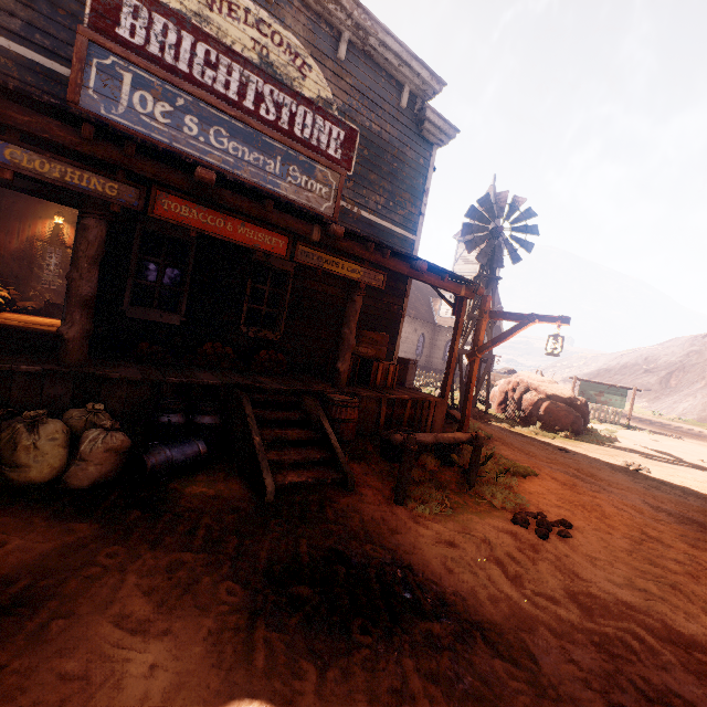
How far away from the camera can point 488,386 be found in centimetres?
1314

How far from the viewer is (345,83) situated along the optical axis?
7.85m

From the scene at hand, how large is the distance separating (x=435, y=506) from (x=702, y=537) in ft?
14.1

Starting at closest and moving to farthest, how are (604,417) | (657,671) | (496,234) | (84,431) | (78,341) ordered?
(657,671) → (84,431) → (78,341) → (496,234) → (604,417)

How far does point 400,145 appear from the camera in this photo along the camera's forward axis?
29.5 feet

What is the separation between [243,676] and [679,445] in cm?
2121

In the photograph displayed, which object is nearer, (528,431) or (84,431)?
(84,431)

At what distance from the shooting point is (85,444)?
143 inches

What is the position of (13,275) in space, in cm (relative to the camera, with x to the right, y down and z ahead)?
(-1041, -239, 1084)

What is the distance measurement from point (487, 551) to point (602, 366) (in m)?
74.1

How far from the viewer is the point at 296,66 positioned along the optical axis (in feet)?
23.5

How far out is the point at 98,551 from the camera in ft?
8.96

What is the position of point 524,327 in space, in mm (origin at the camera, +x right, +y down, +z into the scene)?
(3151, -479, 6527)

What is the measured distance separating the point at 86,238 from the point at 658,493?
11.0 metres

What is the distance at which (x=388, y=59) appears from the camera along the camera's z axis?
8.19 meters

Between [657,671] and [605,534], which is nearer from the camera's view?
[657,671]

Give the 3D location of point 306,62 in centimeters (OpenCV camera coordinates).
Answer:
(-96, -597, 725)

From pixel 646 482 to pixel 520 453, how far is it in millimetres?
2764

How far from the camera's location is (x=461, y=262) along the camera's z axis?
109ft

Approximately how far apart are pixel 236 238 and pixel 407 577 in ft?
15.1

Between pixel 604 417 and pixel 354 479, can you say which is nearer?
pixel 354 479

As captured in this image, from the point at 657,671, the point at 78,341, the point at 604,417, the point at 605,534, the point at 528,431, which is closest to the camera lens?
the point at 657,671

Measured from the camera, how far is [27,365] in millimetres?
3938
